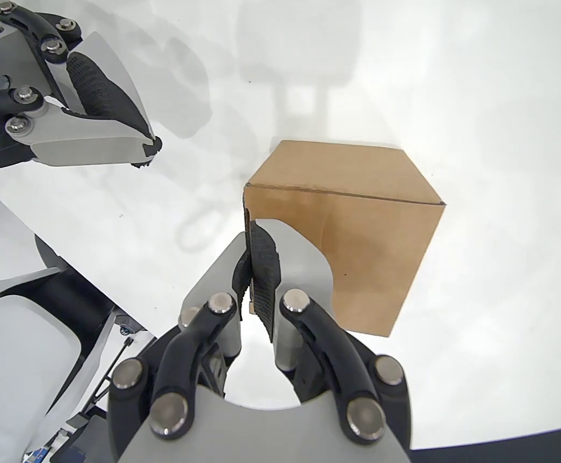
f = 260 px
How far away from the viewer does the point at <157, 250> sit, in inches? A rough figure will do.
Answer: I'd estimate 10 inches.
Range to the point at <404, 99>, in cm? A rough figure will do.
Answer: Roughly 16 centimeters.
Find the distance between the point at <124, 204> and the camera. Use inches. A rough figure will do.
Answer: 9 inches from the camera.
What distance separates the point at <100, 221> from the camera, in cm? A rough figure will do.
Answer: Estimated at 26 centimeters.
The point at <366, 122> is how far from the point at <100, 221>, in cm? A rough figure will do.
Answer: ~26 centimeters
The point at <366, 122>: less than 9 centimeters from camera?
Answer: No
